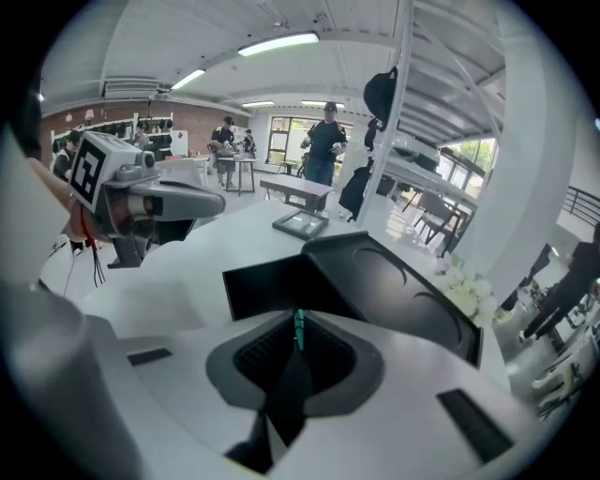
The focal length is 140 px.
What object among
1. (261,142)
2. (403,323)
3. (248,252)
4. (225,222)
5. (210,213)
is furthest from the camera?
(261,142)

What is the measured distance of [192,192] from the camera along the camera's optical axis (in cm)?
12.5

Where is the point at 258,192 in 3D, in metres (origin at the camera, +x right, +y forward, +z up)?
(-1.050, 3.195, 1.164)

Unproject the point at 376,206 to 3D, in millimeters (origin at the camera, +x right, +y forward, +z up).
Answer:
(831, 1446, 386)

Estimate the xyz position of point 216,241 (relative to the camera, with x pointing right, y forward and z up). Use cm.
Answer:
(-18.4, 27.5, -0.1)

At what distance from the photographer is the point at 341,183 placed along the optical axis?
4824 mm

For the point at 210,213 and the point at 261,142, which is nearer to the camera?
the point at 210,213

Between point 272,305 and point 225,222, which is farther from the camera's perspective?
point 225,222

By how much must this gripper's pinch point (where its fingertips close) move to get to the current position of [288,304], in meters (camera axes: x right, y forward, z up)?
(-0.014, 0.094, -0.042)

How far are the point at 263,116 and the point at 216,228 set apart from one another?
6427 millimetres

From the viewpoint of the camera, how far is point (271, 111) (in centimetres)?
415.5

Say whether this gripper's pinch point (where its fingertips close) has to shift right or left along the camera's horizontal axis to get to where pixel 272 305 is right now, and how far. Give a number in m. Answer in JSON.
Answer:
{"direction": "left", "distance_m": 0.035}

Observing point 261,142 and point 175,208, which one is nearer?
point 175,208

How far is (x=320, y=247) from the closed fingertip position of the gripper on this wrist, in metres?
0.103

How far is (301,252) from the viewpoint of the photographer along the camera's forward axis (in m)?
0.186

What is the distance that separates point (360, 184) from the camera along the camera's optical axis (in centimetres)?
53.2

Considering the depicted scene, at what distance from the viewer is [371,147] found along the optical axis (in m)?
1.003

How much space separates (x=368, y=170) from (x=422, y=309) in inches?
21.24

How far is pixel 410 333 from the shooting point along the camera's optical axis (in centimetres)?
10.4

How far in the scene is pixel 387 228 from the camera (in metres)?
0.968

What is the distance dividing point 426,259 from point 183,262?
675mm

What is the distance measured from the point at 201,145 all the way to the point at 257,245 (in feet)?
19.084

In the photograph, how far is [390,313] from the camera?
122 millimetres

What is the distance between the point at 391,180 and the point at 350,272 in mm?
2709

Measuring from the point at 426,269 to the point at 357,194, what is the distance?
0.382 metres

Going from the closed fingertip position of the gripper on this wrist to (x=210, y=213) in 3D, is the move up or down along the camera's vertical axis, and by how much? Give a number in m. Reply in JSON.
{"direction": "up", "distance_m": 0.085}

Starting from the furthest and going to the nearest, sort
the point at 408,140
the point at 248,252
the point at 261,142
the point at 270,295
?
the point at 261,142, the point at 408,140, the point at 248,252, the point at 270,295
